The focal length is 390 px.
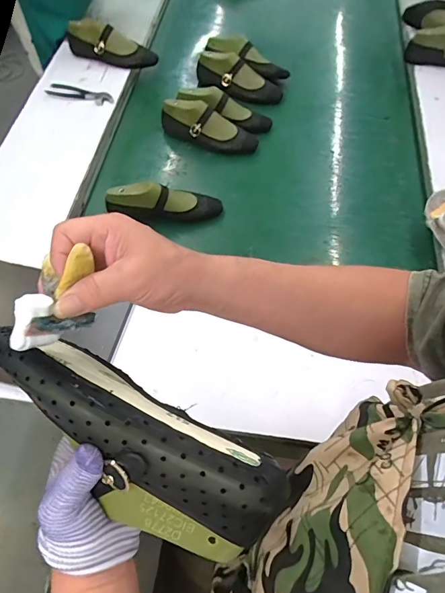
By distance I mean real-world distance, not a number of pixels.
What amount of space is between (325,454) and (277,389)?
380 millimetres

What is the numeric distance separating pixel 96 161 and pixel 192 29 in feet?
2.421

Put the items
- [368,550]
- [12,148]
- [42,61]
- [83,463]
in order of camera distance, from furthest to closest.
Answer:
[42,61], [12,148], [83,463], [368,550]

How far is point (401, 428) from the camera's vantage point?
0.917 ft

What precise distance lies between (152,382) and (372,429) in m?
0.487

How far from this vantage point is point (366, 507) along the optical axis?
0.779 ft

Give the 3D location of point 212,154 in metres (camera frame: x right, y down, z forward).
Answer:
(-0.027, -0.390, 1.066)

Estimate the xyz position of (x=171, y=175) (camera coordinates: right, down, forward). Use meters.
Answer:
(-0.132, -0.310, 0.997)

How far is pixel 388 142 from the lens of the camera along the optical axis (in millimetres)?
1085

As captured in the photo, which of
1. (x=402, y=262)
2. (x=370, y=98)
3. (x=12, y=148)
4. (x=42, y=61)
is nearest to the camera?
(x=402, y=262)

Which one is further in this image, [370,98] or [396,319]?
[370,98]

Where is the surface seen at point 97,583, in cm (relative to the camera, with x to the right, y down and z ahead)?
(-9.5, 21.9, 29.5)

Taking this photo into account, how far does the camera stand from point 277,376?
713 millimetres

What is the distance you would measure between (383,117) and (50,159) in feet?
2.993

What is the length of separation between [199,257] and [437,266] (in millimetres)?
761

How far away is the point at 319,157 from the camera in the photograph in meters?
1.035

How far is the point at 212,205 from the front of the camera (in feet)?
3.129

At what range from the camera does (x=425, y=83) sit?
1.091 m

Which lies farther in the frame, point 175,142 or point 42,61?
point 42,61

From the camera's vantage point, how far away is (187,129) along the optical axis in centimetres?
104.3

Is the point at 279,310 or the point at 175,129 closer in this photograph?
the point at 279,310

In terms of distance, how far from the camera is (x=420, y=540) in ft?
0.721

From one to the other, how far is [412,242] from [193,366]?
58.2 centimetres
